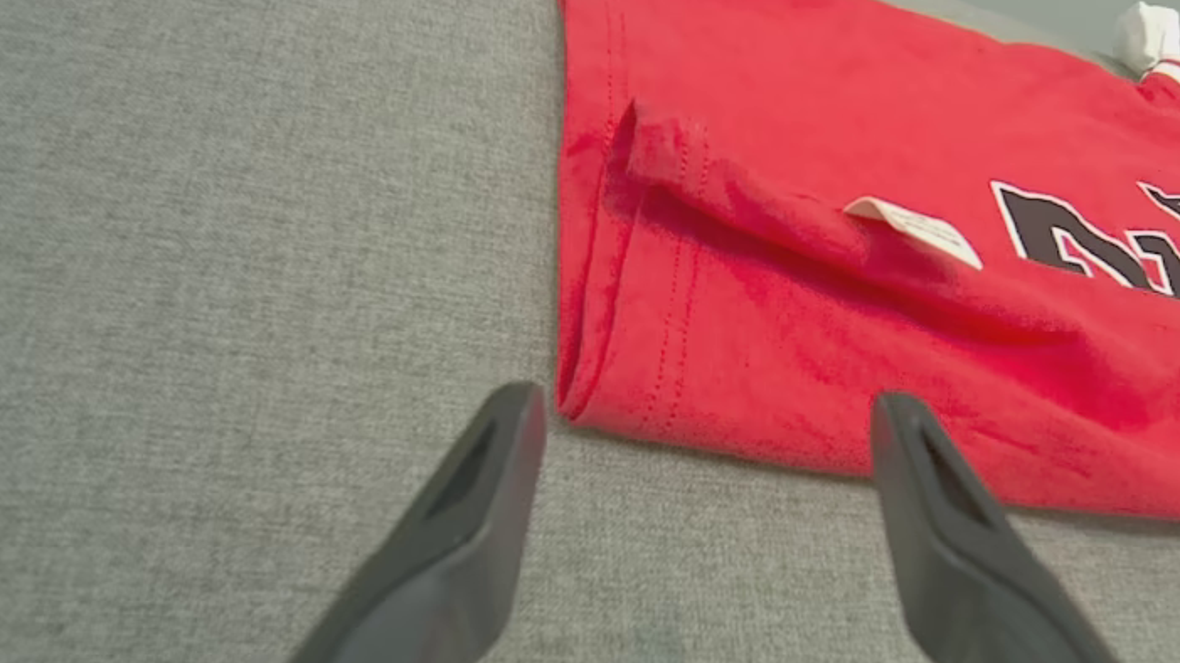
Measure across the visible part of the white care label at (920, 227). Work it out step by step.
Real span ≈ 3.0 cm
Opposite edges: (857, 200), (975, 251)
Span in pixels = √((975 − 857)² + (251 − 200)²) = 129 px
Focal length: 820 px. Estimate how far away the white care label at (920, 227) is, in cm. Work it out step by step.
Depth = focal length × real span ÷ span in pixels = 820 × 3.0 ÷ 129 = 19.1 cm
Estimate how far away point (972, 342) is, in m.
0.20
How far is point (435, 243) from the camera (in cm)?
17.8
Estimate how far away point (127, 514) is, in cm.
13.1
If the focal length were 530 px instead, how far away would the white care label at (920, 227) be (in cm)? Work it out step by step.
Depth = focal length × real span ÷ span in pixels = 530 × 3.0 ÷ 129 = 12.3 cm
